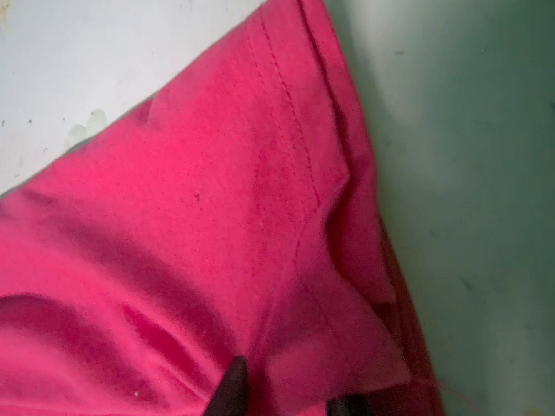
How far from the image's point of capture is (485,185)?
8.0cm

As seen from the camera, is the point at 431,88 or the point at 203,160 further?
the point at 203,160

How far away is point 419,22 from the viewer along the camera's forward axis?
0.088 meters

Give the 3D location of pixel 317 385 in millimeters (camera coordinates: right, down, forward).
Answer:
(12, 48, 81)

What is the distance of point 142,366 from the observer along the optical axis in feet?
0.399

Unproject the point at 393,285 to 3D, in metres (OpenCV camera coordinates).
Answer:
(0.036, 0.023, 0.087)

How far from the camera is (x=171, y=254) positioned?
12.0cm

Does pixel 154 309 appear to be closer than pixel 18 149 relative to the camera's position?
Yes

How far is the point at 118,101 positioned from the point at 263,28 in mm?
89

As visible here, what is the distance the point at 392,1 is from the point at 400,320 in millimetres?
95

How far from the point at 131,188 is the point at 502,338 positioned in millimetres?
145

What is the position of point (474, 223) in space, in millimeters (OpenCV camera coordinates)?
(58, 4, 81)

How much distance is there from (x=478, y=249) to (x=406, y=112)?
0.044 m

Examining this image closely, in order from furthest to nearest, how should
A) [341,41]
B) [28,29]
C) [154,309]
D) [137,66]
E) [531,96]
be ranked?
1. [28,29]
2. [137,66]
3. [154,309]
4. [341,41]
5. [531,96]

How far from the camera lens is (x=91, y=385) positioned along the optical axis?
0.420ft

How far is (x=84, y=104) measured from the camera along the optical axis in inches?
6.21

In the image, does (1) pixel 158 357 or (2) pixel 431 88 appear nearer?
(2) pixel 431 88

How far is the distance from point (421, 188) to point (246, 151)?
6.0 centimetres

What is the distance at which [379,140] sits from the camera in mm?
92

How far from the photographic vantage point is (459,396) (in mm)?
83

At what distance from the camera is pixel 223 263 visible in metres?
0.110

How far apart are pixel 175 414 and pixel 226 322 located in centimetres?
4.5

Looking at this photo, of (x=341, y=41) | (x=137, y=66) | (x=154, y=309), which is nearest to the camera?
(x=341, y=41)
